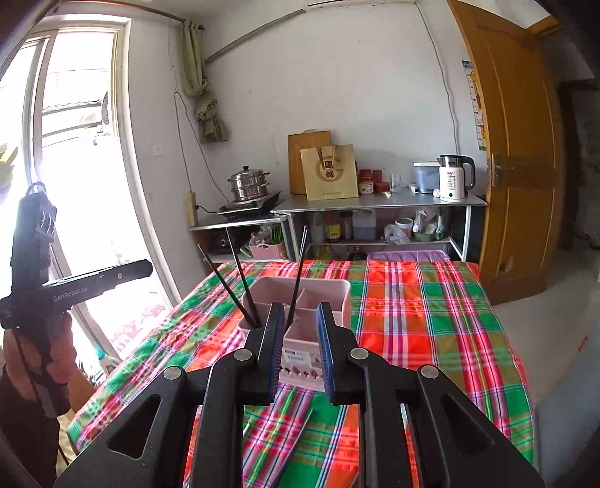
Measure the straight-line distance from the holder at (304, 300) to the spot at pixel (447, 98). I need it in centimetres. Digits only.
165.8
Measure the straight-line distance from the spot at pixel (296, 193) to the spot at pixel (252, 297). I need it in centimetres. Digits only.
137.1
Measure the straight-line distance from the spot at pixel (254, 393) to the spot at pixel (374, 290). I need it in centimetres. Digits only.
48.8
